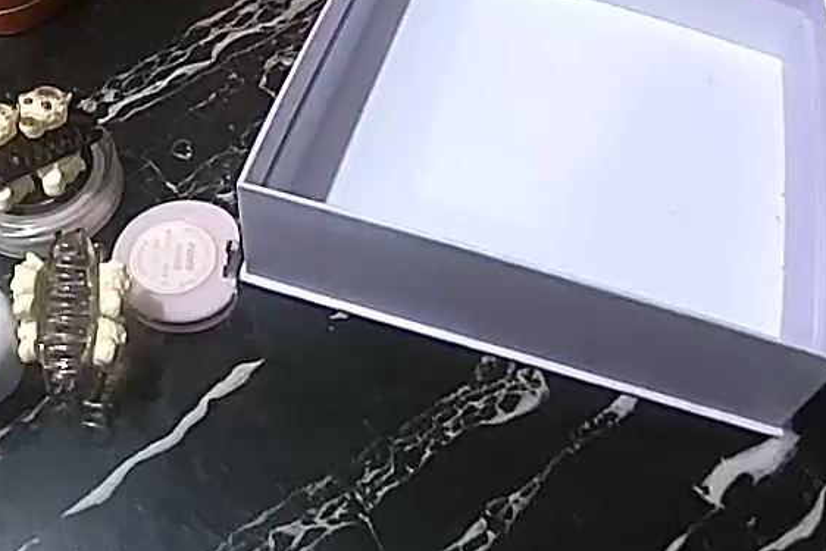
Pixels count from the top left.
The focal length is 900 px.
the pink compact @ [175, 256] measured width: 4 centimetres.
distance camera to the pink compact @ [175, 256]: 31 centimetres.
